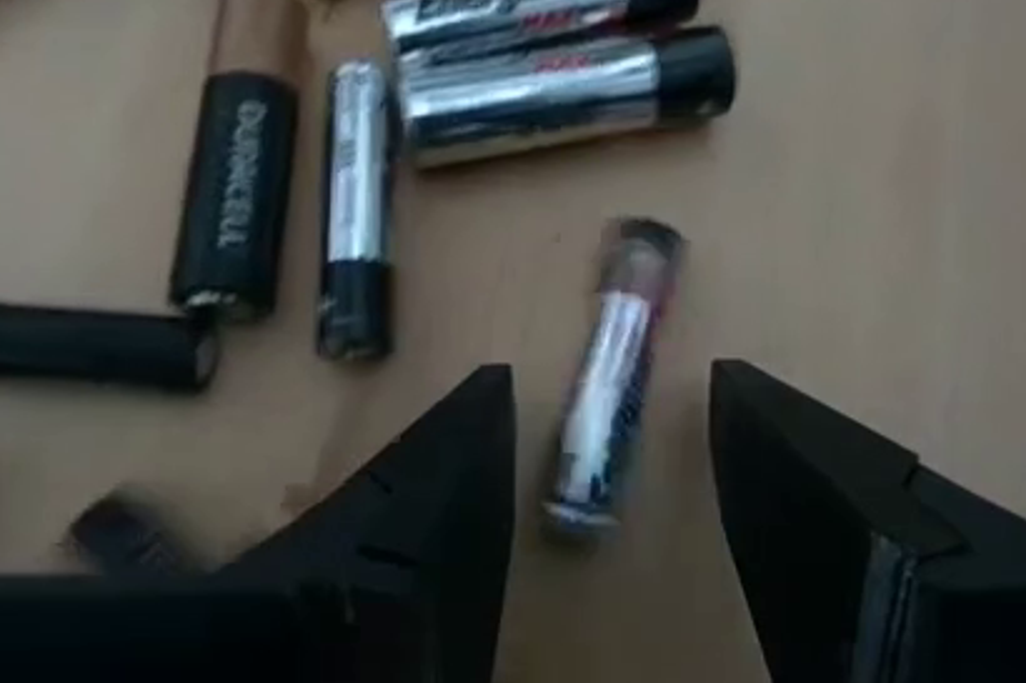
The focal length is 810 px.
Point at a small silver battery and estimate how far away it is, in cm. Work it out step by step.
Position in the image: (611, 376)
Edges: (576, 533), (650, 219)
Apparent span = √((650 - 576)² + (533 - 219)²) = 323 px
True span ≈ 4.5 cm
Depth = focal length · true span / apparent span = 810 · 4.5 / 323 = 11.3 cm
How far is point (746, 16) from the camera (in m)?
0.136
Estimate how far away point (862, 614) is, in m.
0.066
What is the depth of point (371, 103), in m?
0.115
